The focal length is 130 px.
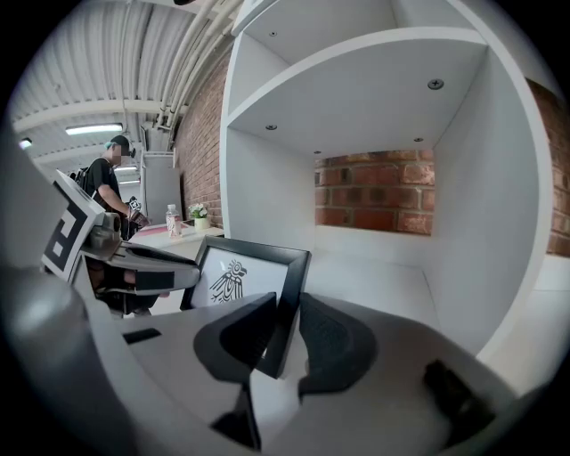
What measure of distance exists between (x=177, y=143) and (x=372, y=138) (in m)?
3.217

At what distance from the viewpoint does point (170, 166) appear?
1.945 m

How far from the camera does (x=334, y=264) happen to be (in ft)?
0.856

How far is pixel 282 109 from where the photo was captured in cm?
11.8

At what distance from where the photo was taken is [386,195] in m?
0.294

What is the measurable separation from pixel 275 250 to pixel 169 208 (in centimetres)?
77.4

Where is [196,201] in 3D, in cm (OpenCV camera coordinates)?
(-98.2, -27.2, 127.6)

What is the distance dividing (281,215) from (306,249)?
0.406 feet

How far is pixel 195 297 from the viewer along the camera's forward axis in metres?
0.138

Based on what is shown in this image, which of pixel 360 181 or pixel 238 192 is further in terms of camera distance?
pixel 360 181

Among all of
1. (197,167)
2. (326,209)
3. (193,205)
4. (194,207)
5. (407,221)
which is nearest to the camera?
(407,221)

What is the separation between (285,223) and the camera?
0.828 feet

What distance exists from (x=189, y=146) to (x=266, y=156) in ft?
6.233

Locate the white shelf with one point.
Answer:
[383,98]

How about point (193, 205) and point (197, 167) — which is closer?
point (197, 167)

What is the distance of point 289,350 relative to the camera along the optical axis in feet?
0.348

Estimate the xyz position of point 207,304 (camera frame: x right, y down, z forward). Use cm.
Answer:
(-9.5, 9.1, 13.2)

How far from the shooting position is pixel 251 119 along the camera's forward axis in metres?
0.134
